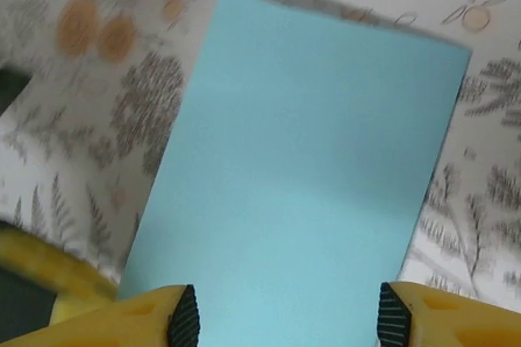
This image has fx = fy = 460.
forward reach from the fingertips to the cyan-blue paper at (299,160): 3.4 in
